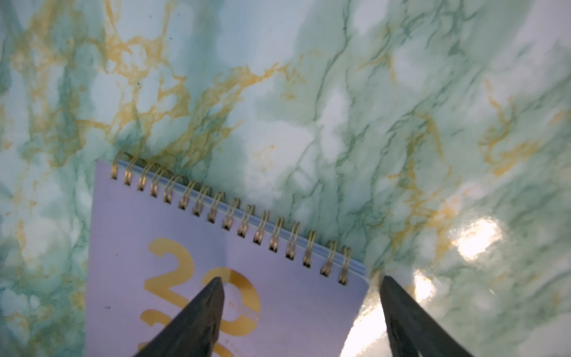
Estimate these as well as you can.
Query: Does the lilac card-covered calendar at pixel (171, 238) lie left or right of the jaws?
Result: Left.
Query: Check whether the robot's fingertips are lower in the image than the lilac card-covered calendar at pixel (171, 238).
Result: Yes.
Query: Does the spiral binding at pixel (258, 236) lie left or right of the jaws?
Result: Left.
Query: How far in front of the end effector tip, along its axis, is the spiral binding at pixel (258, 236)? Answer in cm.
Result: Around 1.3 centimetres.
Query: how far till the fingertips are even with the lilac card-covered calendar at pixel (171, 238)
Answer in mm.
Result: Around 16 millimetres.
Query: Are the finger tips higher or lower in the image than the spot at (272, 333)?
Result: Higher.
